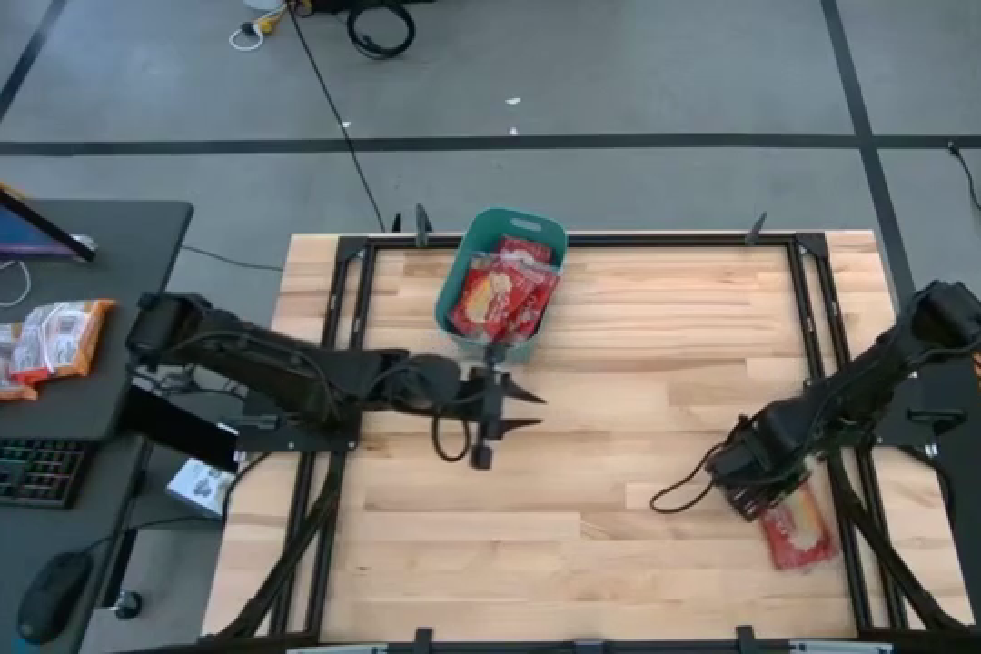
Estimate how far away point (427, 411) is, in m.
0.775
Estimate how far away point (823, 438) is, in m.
0.916
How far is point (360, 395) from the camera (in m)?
0.732
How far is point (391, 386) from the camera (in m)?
0.739
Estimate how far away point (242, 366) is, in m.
0.795
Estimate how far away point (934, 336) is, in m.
0.707
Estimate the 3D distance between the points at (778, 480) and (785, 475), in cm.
1.8
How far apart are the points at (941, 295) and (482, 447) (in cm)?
60.7
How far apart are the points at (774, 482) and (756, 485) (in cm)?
3.0
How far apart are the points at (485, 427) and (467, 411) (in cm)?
5.5
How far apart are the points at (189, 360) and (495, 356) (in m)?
0.370
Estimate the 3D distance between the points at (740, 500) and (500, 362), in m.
0.430
